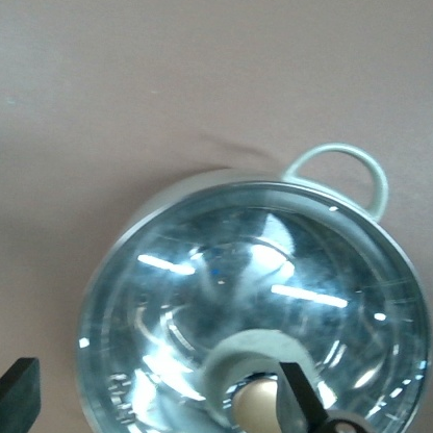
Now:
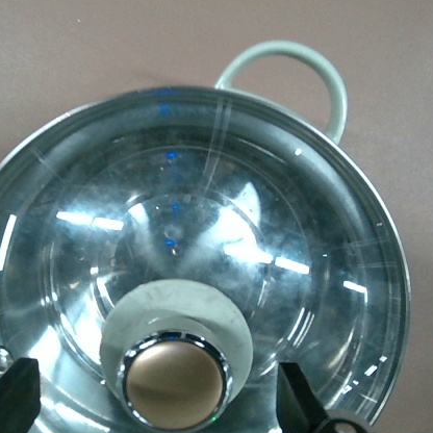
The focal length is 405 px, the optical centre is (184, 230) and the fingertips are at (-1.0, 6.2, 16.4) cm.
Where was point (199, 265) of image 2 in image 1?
[250, 301]
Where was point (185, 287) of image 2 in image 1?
[269, 335]
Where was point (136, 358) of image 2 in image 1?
[239, 392]
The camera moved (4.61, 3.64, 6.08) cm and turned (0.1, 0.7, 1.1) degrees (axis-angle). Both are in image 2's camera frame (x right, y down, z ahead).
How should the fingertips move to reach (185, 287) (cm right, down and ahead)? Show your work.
Same point in image 1: (269, 335)
Lens distortion: small
Without the rotation = (269, 335) rotated by (-0.1, -0.7, -1.1) degrees = (266, 334)
Parallax in x = 266 - 185 = 81 px
Pixels from centre = 266 - 184 = 82 px
Depth = (focal length × move right - pixels from centre × move ahead) / parallax = (405 × 4.61 - 82 × 6.08) / 81 = (1867.05 - 498.56) / 81 = 1368.49 / 81 = 16.9 cm
Right of the camera = (x - centre x) × depth / focal length = (185 - 184) × 16.9 / 405 = 0.0 cm
Down from the camera = (y - centre y) × depth / focal length = (287 - 230) × 16.9 / 405 = 2.4 cm
Offset = (right, down, depth) - fingertips = (0.0, 2.4, 16.9) - (-1.0, 6.2, 16.4) = (1.0, -3.8, 0.5) cm
Between the fingers? no
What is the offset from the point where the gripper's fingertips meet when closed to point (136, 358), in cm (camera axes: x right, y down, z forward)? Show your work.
Same point in image 1: (239, 392)
Lens distortion: small
Without the rotation = (239, 392) rotated by (-0.1, -0.7, -1.1) degrees = (237, 392)
Parallax in x = 237 - 136 = 101 px
Pixels from centre = 237 - 184 = 53 px
Depth = (focal length × move right - pixels from centre × move ahead) / parallax = (405 × 4.61 - 53 × 6.08) / 101 = (1867.05 - 322.24) / 101 = 1544.81 / 101 = 15.3 cm
Right of the camera = (x - centre x) × depth / focal length = (136 - 184) × 15.3 / 405 = -1.8 cm
Down from the camera = (y - centre y) × depth / focal length = (358 - 230) × 15.3 / 405 = 4.8 cm
Offset = (right, down, depth) - fingertips = (-1.8, 4.8, 15.3) - (-1.0, 6.2, 16.4) = (-0.8, -1.4, -1.1) cm
Between the fingers? maybe
